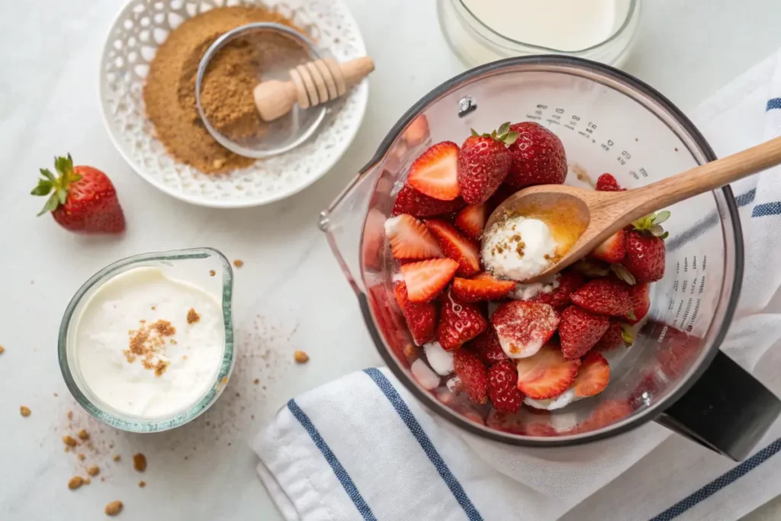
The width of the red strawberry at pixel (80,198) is 3.5 cm.
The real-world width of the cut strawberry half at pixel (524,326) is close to 2.9 cm.
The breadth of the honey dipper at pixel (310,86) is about 2.4 cm.
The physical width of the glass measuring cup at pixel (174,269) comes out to 8.8 cm.
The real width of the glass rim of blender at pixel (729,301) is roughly 17.1 cm.
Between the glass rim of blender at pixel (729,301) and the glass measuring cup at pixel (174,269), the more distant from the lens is the glass measuring cup.
